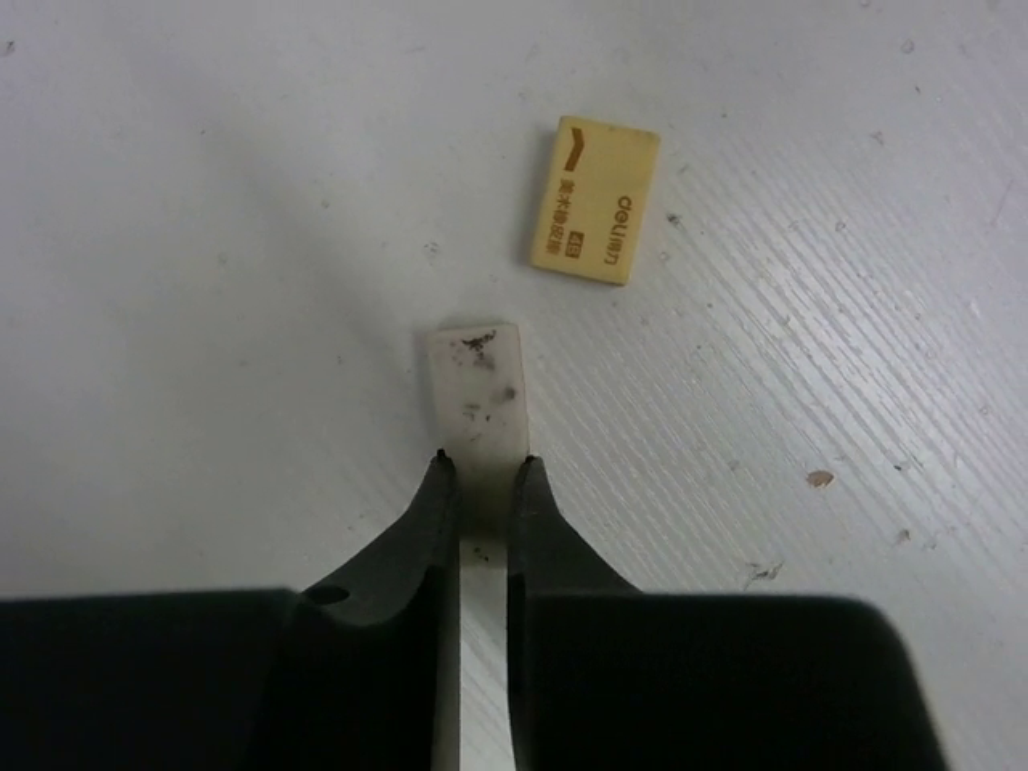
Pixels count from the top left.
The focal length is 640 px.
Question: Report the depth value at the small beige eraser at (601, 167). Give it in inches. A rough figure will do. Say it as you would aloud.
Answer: Five inches.

